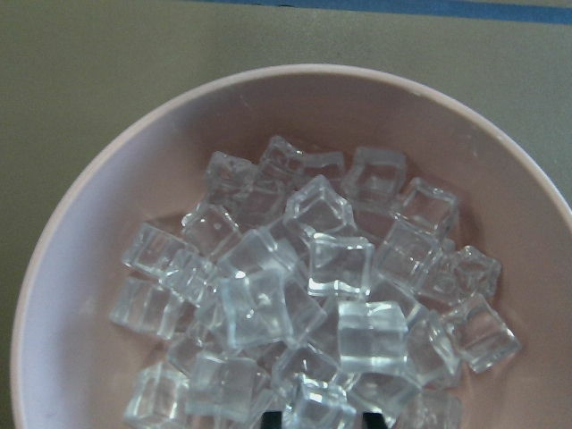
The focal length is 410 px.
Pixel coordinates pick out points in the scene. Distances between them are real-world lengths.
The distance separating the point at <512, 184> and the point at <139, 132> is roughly 13.4 centimetres.
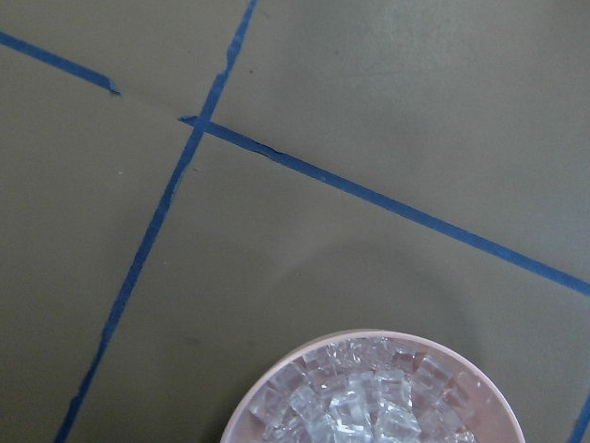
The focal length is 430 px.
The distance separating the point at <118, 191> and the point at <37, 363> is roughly 16.2 centimetres.
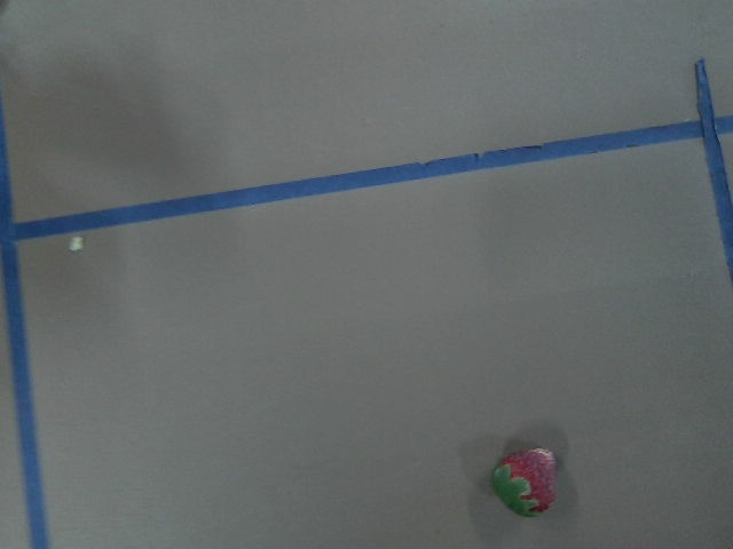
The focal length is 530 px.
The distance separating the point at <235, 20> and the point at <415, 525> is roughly 30.0 centimetres.
